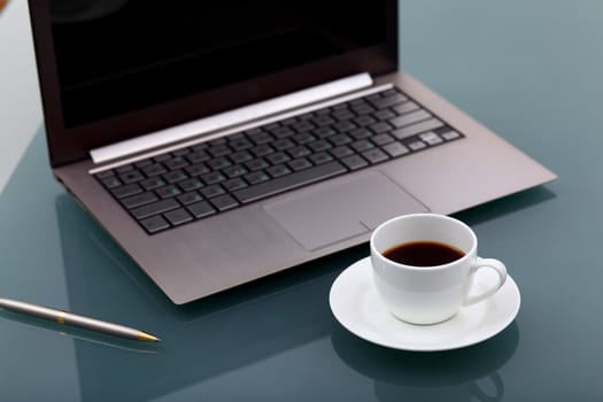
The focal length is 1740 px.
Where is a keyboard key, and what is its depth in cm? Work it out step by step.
Position in the image: (290, 182)
Edge pixels: (236, 198), (342, 165)
Span in the image = sqrt((342 - 236)**2 + (198 - 165)**2) = 111 px
Real span ~ 9.1 cm
Depth = focal length * real span / span in the image = 1740 * 9.1 / 111 = 142.6 cm
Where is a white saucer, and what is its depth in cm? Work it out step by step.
Position in the image: (418, 338)
Edge pixels: (331, 306), (510, 322)
Span in the image = sqrt((510 - 331)**2 + (322 - 306)**2) = 180 px
Real span ~ 13.2 cm
Depth = focal length * real span / span in the image = 1740 * 13.2 / 180 = 127.6 cm
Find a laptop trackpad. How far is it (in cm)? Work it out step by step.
Position in the image: (342, 209)
Edge pixels: (278, 222), (411, 195)
Span in the image = sqrt((411 - 278)**2 + (222 - 195)**2) = 136 px
Real span ~ 10.9 cm
Depth = focal length * real span / span in the image = 1740 * 10.9 / 136 = 139.5 cm
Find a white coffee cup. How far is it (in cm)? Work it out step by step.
Position in the image: (428, 280)
Edge pixels: (371, 254), (500, 287)
Span in the image = sqrt((500 - 371)**2 + (287 - 254)**2) = 133 px
Real span ~ 9.6 cm
Depth = focal length * real span / span in the image = 1740 * 9.6 / 133 = 125.6 cm
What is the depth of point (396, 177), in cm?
143.2
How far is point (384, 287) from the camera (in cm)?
126.0
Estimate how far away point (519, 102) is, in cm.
156.3
